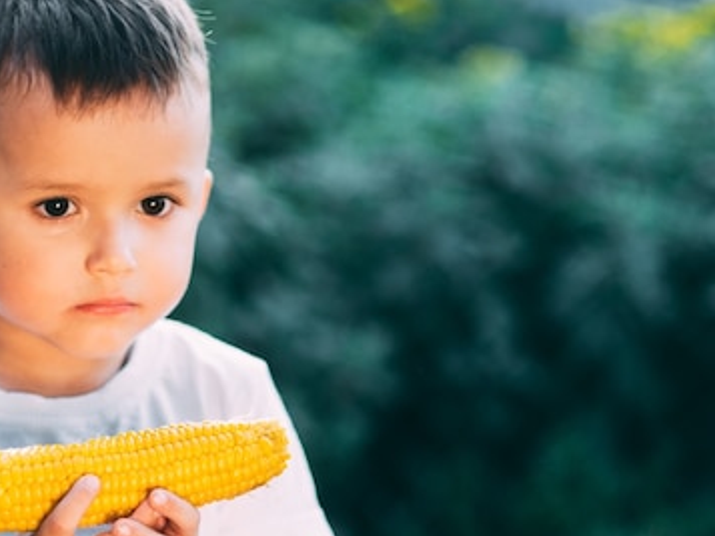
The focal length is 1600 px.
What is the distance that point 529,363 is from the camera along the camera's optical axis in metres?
3.90

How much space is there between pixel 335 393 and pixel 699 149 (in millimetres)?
1204

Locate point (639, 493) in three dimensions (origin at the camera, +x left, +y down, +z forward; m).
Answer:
(-0.70, 0.56, 3.96)

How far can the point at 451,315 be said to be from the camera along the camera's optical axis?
3.92 m

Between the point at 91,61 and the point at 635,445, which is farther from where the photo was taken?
the point at 635,445

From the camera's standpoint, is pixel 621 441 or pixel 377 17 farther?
pixel 377 17

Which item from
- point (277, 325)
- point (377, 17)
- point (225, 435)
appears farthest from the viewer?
point (377, 17)

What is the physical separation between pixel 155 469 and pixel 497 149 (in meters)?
2.60

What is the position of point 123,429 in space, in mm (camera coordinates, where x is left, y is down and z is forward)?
(253, 174, 1720)

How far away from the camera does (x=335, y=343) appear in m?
3.60

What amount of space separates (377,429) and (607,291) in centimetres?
65

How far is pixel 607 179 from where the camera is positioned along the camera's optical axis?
3.99m

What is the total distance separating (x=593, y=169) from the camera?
398 cm

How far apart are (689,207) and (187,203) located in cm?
258

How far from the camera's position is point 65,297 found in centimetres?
158

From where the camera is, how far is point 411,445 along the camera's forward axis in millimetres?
3966

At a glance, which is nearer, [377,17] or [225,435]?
[225,435]

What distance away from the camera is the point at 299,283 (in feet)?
11.9

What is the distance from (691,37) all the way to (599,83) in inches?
16.3

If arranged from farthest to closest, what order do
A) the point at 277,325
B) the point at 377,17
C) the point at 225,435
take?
the point at 377,17, the point at 277,325, the point at 225,435

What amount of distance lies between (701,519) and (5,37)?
281cm

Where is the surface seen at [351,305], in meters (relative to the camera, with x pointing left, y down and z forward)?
(0.01, 0.09, 3.81)

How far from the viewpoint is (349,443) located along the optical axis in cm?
361
